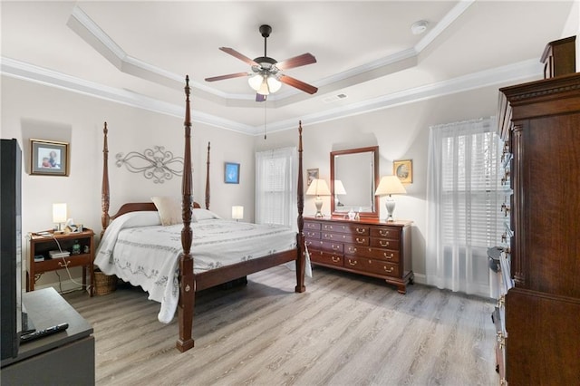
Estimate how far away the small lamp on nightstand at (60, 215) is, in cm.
307.2
